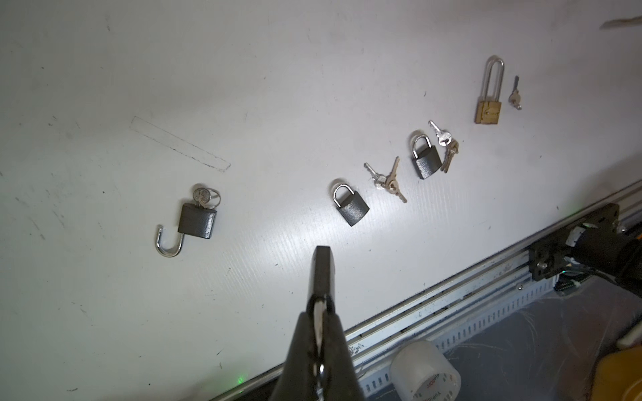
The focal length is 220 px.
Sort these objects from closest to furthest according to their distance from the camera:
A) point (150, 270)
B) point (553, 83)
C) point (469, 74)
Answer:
point (150, 270) → point (469, 74) → point (553, 83)

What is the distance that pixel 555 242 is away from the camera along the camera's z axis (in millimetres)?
378

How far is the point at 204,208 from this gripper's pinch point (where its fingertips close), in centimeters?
18.7

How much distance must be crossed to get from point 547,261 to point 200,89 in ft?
1.854

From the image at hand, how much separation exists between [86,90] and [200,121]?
8.9cm

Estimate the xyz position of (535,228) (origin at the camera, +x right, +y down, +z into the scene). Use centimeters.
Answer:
(36.1, 4.4, 37.5)

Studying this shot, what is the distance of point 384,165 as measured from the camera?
278 millimetres

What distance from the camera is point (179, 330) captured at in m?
0.263

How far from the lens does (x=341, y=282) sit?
0.995ft

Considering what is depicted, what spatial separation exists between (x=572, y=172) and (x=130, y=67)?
0.608 m

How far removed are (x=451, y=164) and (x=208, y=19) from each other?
12.42 inches

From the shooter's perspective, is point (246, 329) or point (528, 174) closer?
point (246, 329)

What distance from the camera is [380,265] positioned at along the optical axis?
0.312 meters

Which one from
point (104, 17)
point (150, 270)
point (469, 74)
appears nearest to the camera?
point (104, 17)

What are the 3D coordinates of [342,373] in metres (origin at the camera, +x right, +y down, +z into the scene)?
(0.006, 0.046, 0.064)

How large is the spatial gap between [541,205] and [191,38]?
52.5 centimetres

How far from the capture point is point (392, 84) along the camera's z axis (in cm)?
25.7

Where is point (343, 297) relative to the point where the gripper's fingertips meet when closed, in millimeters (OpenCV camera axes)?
(32, 74, 215)

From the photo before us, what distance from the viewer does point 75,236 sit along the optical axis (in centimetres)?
21.5

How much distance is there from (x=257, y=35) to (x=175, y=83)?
0.087m

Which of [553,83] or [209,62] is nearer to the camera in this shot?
[209,62]

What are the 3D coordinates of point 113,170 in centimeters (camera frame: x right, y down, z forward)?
(-19.5, -2.7, 21.0)

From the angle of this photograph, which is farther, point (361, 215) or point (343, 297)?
point (343, 297)

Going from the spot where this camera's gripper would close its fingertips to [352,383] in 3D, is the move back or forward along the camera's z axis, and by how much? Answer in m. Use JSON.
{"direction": "back", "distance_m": 0.033}

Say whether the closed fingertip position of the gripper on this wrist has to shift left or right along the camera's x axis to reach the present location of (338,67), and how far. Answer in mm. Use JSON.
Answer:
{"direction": "right", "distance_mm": 20}

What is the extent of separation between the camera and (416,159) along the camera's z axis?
27.9cm

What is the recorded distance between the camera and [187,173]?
0.742 ft
